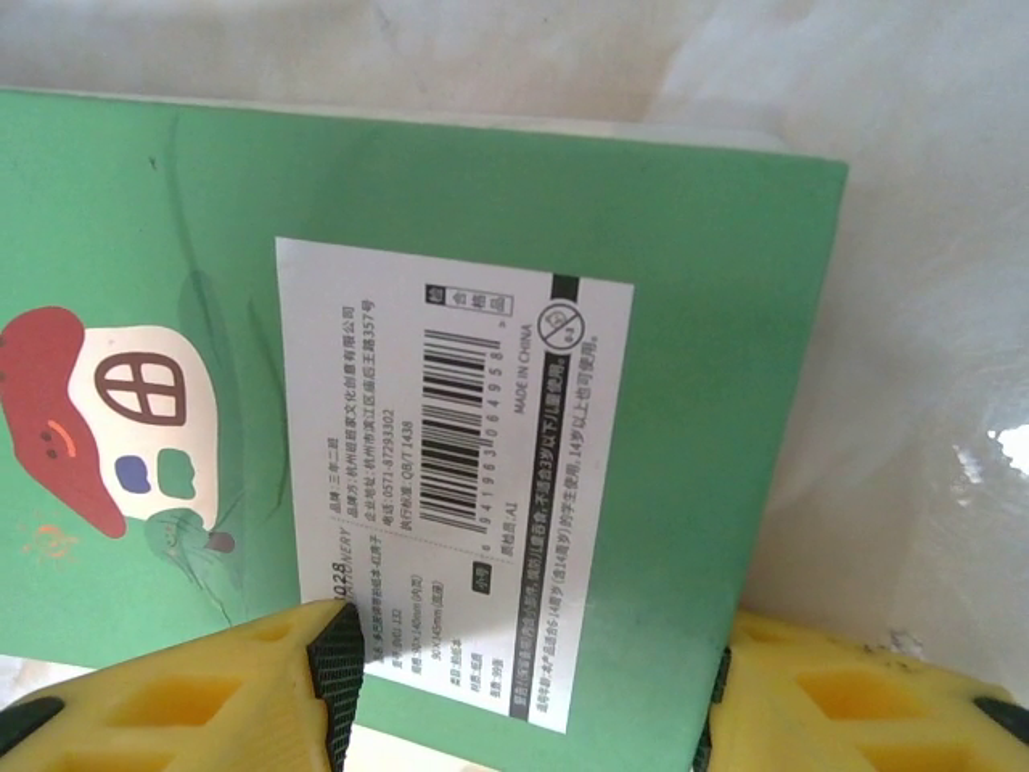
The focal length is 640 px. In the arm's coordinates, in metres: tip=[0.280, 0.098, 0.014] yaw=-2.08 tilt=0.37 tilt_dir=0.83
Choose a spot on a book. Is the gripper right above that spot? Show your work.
Book: pixel (709, 354)
Spot straight below the gripper: (519, 632)
Gap right in the picture ≈ 0.023 m
Gap up in the picture ≈ 0.047 m
Picture right, in the arm's axes = (cos(yaw), sin(yaw)) = (cos(-2.08), sin(-2.08)) = (-0.487, -0.873)
Picture up, in the arm's axes = (-sin(yaw), cos(yaw)) = (0.873, -0.487)
Move = gap right * picture right + gap up * picture up = 0.023 * (-0.487, -0.873) + 0.047 * (0.873, -0.487) = (0.030, -0.043) m
Target = tip + move = (0.280, 0.098) + (0.030, -0.043) = (0.310, 0.055) m
Length of the move = sqrt(0.030^2 + (-0.043)^2) = 0.052 m
Lined up (within 0.02 m)? 0.052 >= 0.02, so no
